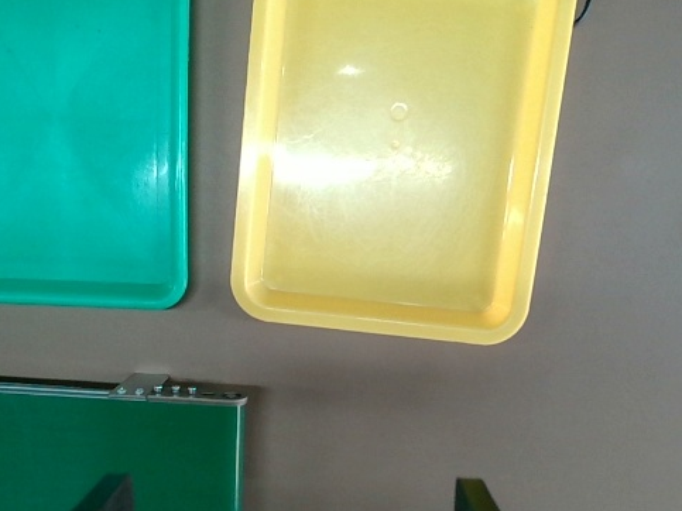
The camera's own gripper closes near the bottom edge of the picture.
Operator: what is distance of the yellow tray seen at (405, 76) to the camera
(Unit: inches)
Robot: Roughly 18.9 inches from the viewpoint.
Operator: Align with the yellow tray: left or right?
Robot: Right, I think.
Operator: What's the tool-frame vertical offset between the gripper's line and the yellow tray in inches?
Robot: I'd say 8.3 inches up.
